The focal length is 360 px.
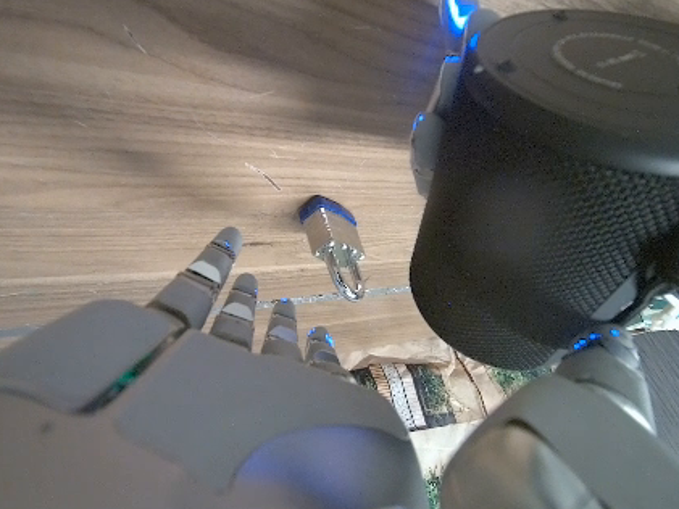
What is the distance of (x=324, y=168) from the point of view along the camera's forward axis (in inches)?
9.89

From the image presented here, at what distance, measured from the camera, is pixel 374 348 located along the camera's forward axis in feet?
2.23

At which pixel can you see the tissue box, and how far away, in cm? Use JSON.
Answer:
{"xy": [418, 388], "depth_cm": 72.9}

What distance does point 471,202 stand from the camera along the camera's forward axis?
0.403 ft

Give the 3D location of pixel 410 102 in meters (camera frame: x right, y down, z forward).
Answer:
(0.042, -0.085, 0.226)

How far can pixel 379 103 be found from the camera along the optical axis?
0.722ft

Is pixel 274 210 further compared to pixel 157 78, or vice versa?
pixel 274 210

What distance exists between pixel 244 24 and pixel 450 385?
0.75 m

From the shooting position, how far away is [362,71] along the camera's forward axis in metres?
0.20

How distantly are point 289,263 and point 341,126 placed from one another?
0.485 feet

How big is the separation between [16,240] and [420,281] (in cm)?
25.2

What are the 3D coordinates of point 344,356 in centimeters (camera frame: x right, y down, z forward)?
(0.7, 17.6, 66.4)

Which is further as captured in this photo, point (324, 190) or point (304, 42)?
point (324, 190)

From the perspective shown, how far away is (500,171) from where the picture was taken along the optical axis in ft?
0.36

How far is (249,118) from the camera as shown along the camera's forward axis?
0.20 m

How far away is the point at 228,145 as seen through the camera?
0.694 ft

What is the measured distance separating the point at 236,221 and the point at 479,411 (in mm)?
697

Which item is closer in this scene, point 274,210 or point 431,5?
point 431,5
